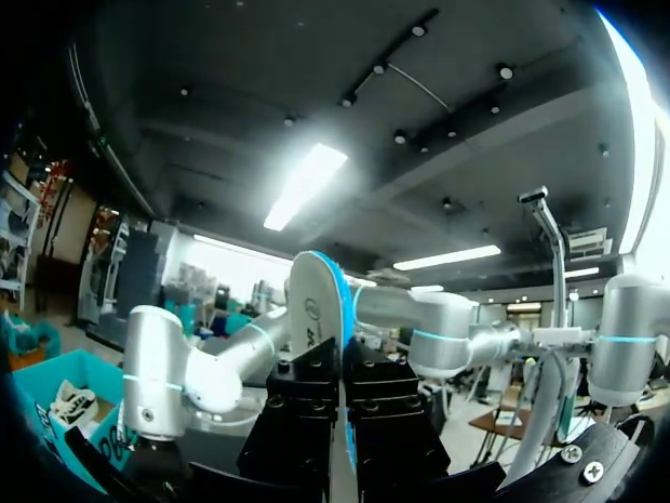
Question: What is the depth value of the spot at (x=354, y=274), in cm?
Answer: 529.5 centimetres

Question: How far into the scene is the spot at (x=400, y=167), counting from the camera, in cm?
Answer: 241.1 centimetres

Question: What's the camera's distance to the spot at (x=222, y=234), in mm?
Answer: 4866 millimetres

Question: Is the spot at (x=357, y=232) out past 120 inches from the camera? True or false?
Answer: True

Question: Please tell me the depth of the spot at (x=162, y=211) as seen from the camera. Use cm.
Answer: 431.7 centimetres

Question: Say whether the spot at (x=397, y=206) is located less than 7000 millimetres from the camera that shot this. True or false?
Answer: True

